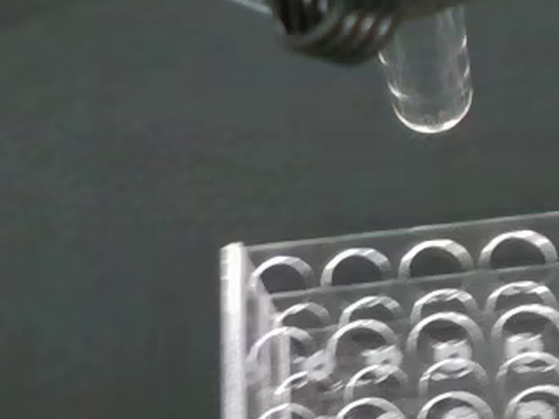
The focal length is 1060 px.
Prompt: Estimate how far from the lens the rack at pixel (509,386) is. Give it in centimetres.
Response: Around 37.4 centimetres.

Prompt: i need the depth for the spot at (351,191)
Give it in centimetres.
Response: It's roughly 42.7 centimetres from the lens.

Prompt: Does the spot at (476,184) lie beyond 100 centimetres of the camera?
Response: nope

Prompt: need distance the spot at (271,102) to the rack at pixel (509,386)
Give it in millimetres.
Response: approx 158 millimetres

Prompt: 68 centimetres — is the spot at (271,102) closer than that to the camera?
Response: yep

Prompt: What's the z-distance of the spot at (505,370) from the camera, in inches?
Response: Somewhere near 14.8 inches.

